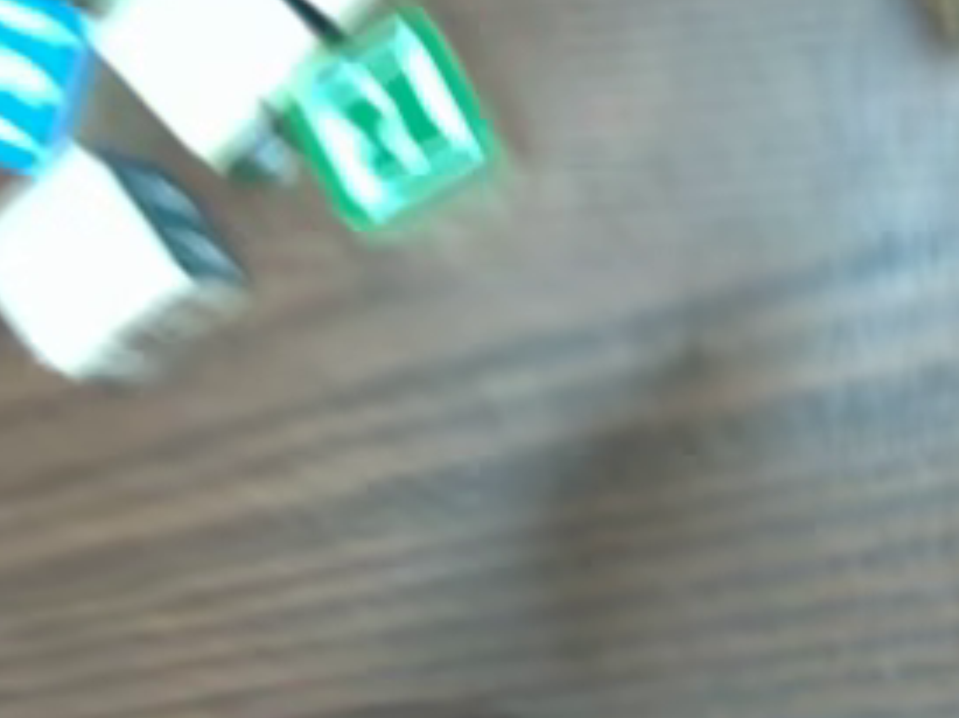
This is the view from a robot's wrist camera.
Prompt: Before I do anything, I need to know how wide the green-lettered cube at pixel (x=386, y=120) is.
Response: Maybe 3.0 cm.

